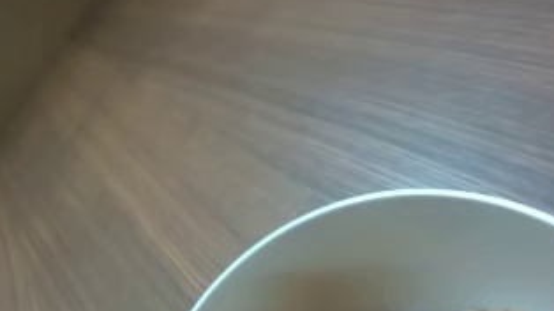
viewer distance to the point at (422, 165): 32.1 centimeters
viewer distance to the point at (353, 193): 33.7 centimeters
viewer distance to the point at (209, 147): 44.9 centimeters
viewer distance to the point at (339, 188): 34.6 centimeters
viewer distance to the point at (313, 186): 35.9 centimeters
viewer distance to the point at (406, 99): 35.3 centimeters
